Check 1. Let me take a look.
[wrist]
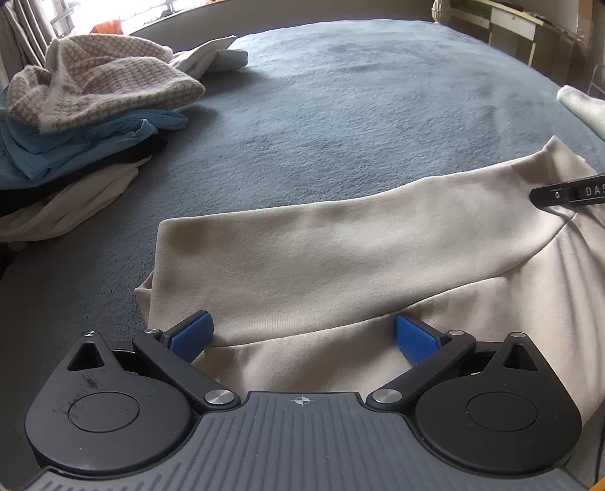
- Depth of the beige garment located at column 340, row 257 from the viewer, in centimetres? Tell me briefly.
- Estimated at 15.7 cm.
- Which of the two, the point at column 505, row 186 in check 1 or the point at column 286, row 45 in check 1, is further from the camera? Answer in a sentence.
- I think the point at column 286, row 45 in check 1.
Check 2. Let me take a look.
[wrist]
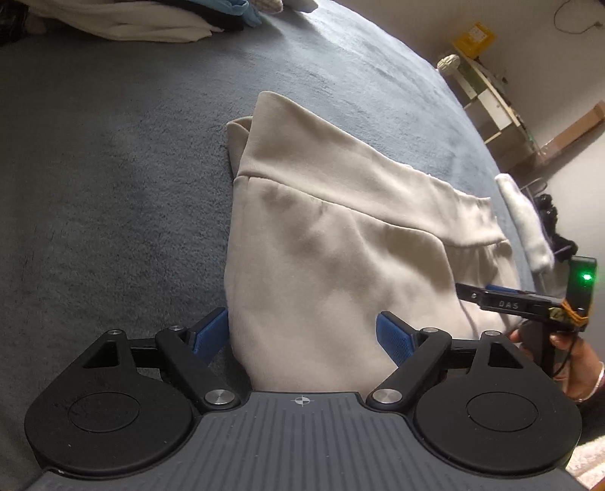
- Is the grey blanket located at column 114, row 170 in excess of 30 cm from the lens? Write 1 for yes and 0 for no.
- 0
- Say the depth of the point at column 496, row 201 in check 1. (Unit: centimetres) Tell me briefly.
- About 17.7 cm.
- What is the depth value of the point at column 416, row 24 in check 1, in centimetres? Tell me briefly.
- Estimated at 66.9 cm.
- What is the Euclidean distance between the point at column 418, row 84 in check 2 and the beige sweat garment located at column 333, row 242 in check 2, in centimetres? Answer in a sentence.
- My estimate is 67.6 cm.
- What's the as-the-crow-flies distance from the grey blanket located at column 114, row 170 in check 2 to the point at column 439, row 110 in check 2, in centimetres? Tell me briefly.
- Best guess: 73.1 cm.
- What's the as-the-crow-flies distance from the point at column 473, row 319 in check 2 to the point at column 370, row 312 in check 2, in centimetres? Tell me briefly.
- ~18.6 cm
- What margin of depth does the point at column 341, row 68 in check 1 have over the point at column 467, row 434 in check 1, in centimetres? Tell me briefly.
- 36.7 cm, approximately.
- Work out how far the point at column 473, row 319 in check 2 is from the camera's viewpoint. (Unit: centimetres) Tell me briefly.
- Somewhere near 28.3 cm.
